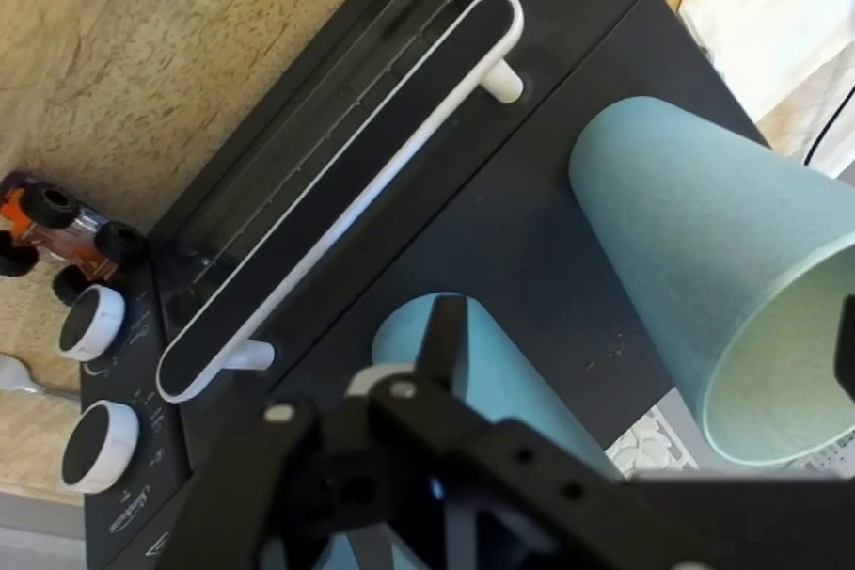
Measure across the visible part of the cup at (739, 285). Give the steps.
Physical size ≈ 7.9 cm
Edge pixels: (686, 403), (796, 163)
Size in the image = √((796 - 686)² + (403 - 163)²) = 264 px
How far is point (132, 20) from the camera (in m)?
0.38
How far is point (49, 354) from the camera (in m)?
0.47
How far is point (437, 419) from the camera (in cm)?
10.5
